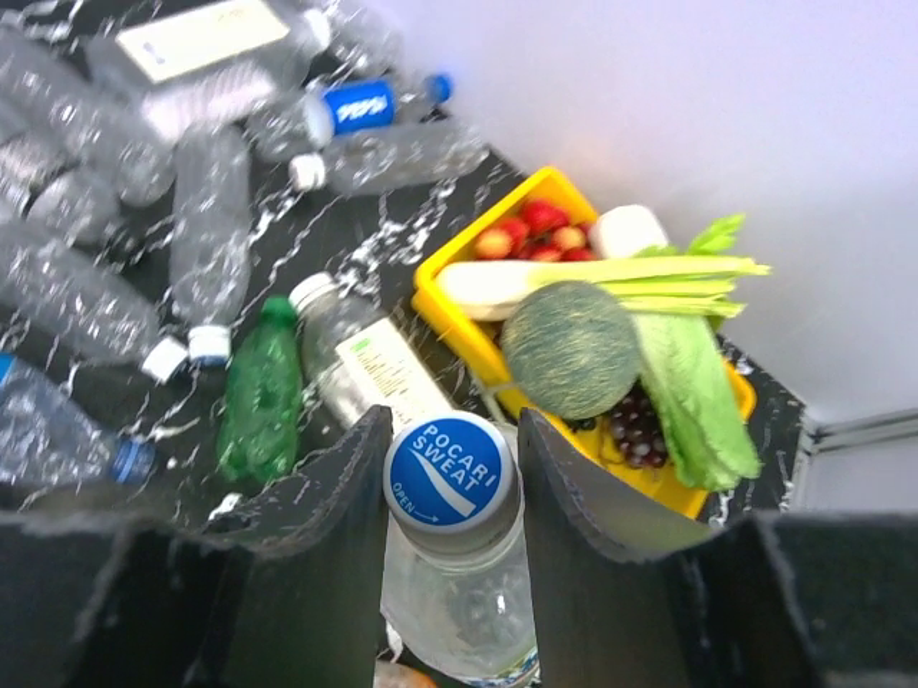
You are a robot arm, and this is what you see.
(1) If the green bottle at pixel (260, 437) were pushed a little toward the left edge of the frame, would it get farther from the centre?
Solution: yes
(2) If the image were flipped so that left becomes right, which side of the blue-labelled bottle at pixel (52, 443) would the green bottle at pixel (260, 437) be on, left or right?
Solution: left
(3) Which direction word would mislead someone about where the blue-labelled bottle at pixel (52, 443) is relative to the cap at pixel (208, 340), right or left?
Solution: right
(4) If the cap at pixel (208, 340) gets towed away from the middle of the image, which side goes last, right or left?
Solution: right
